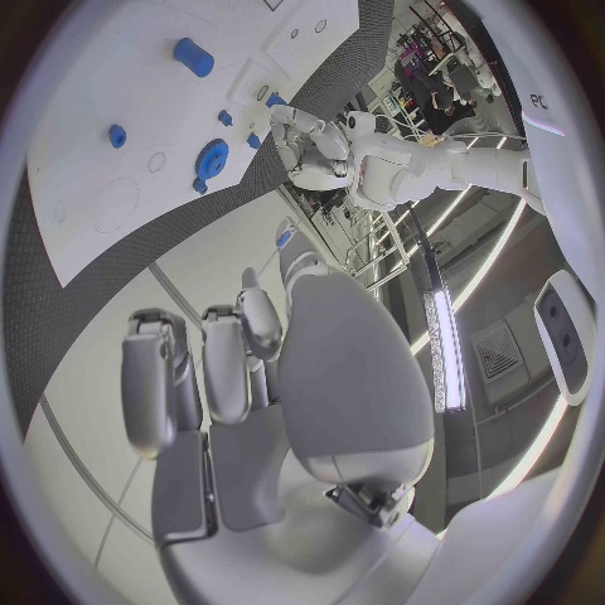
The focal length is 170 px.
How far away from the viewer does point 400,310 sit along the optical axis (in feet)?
9.185

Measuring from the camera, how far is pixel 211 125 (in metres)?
0.169

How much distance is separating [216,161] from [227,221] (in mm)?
1012

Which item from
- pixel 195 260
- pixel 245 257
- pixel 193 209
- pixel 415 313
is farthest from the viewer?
pixel 415 313

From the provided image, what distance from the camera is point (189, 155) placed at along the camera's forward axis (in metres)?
0.181

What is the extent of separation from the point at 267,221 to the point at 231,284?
21.28 inches

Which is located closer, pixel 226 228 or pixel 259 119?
pixel 259 119

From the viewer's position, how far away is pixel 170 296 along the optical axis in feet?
2.729

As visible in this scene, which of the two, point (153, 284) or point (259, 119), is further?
point (153, 284)

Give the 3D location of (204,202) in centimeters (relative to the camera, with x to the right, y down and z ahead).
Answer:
(-20.7, -18.1, 32.8)

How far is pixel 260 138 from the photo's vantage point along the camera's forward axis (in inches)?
11.73

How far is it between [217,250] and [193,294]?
0.292 meters

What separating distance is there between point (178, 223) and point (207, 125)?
190 millimetres

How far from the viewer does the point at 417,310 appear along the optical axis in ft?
8.330

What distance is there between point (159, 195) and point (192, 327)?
0.871 metres

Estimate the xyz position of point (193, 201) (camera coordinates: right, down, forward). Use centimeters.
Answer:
(-20.6, -16.2, 28.3)

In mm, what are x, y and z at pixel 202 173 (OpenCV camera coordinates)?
(-150, -164, 218)

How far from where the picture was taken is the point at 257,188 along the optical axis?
56.7 cm

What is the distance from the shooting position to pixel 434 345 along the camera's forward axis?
49.7 centimetres

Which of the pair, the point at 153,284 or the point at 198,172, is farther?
the point at 153,284

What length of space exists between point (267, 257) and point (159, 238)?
1111 millimetres

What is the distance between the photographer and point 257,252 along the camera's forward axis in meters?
1.293

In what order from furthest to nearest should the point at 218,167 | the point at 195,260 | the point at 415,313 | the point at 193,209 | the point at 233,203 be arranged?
1. the point at 415,313
2. the point at 195,260
3. the point at 233,203
4. the point at 193,209
5. the point at 218,167
